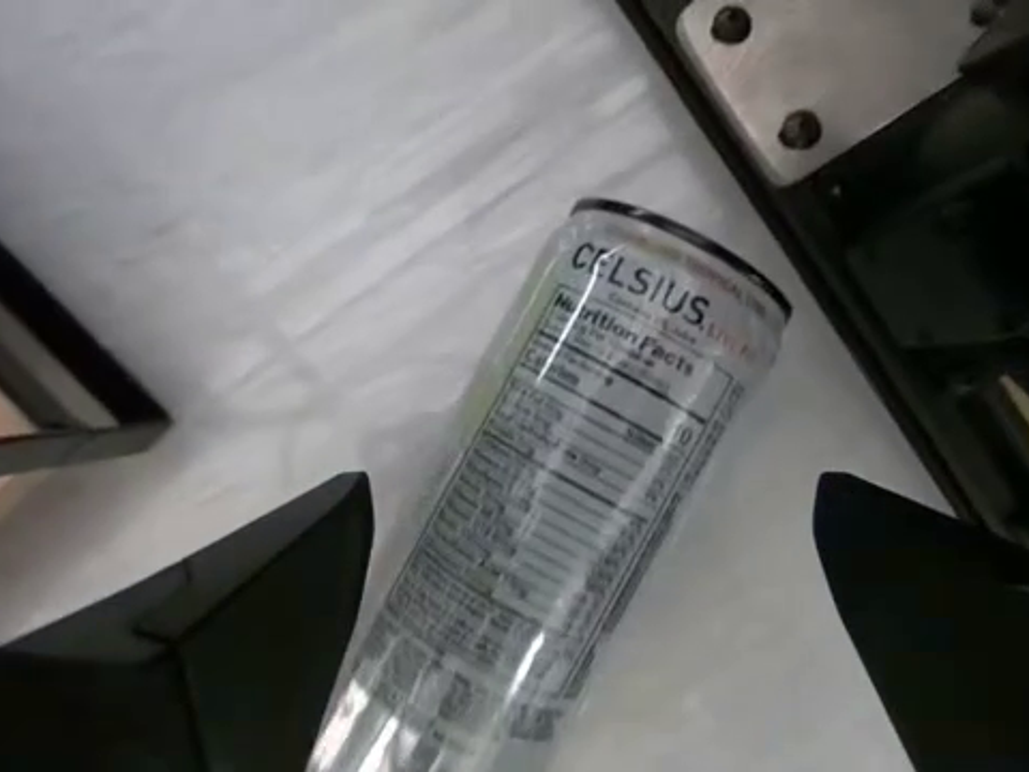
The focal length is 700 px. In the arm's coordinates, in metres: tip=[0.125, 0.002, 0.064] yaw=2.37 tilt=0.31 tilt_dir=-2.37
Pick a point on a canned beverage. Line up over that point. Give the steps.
Canned beverage: at (635, 346)
Going straight down, the gripper lands at: (591, 473)
Error right in the picture ≈ 0.008 m
Error up in the picture ≈ 0.025 m
Picture right, in the arm's axes = (cos(yaw), sin(yaw)) = (cos(2.37), sin(2.37)) = (-0.717, 0.697)
Picture up, in the arm's axes = (-sin(yaw), cos(yaw)) = (-0.697, -0.717)
Move = error right × picture right + error up × picture up = 0.008 × (-0.717, 0.697) + 0.025 × (-0.697, -0.717) = (-0.023, -0.012) m
New position = tip + move = (0.125, 0.002) + (-0.023, -0.012) = (0.102, -0.010) m
Distance to move = √((-0.023)² + (-0.012)²) = 0.026 m
Already lined up (within 0.02 m)? 0.026 ≥ 0.02, so no
